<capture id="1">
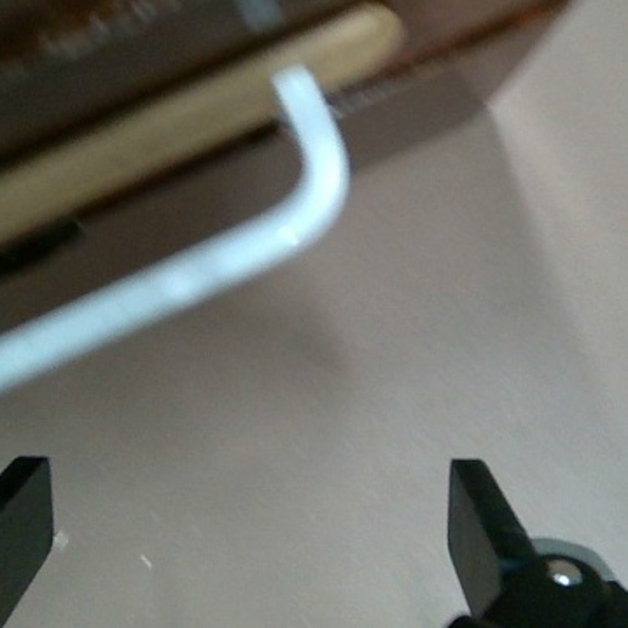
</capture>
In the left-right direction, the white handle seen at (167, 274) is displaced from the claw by 13 millimetres left.
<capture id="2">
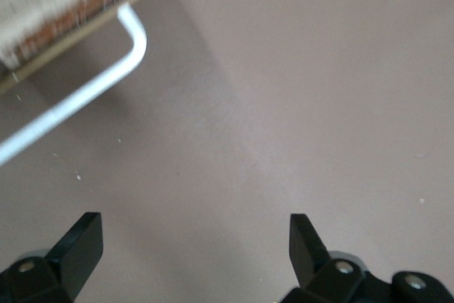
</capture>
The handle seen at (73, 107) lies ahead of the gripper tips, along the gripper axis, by 157 millimetres.
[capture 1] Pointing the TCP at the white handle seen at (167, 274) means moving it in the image up.
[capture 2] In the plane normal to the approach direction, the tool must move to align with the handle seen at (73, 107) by 131 millimetres left and 52 millimetres up.
